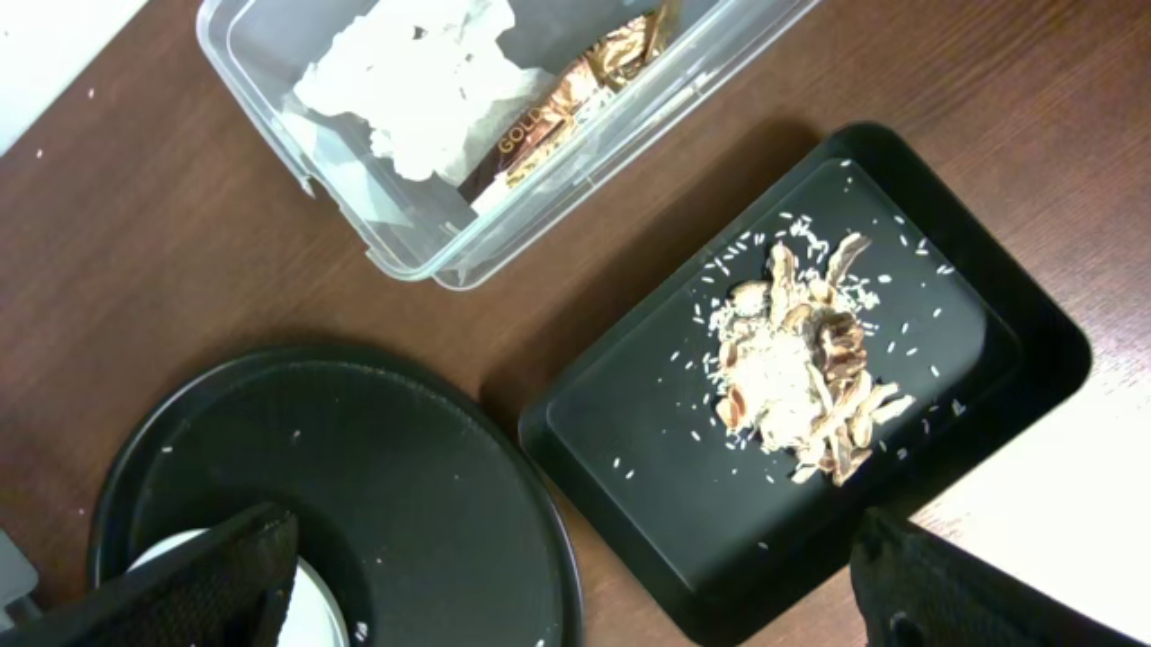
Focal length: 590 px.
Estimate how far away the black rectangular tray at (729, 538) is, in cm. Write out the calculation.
Real size ≈ 27.7 cm
Edge pixels: (620, 554), (986, 233)
Apparent size = √((986 − 620)² + (554 − 233)²) = 487 px
Depth = focal length × real size ÷ apparent size = 590 × 27.7 ÷ 487 = 33.6 cm
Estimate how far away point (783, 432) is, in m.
0.35
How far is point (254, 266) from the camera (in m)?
0.41
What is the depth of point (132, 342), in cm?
43.2
